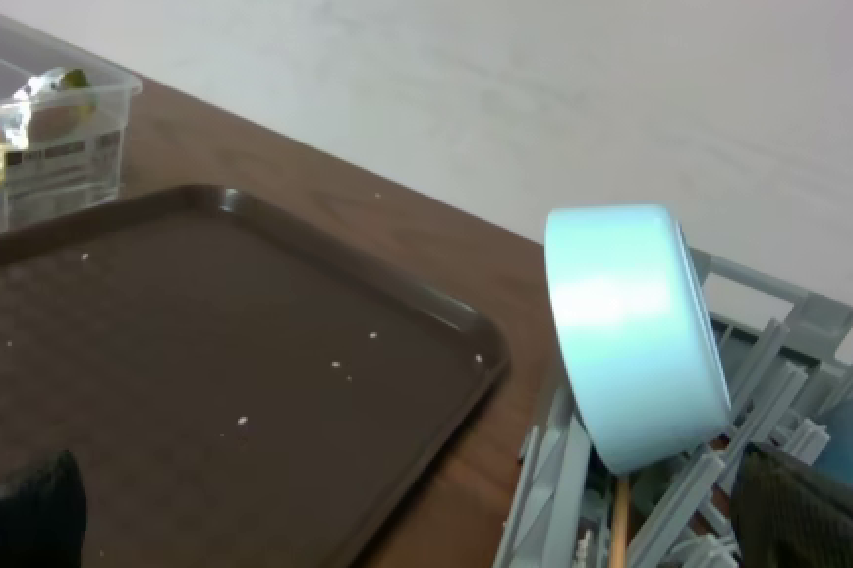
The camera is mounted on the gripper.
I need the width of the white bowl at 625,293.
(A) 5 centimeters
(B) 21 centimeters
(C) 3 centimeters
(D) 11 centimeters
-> A
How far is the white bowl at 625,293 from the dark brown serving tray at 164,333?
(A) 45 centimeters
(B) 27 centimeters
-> B
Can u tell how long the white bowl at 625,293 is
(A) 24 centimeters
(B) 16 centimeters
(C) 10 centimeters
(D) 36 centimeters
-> C
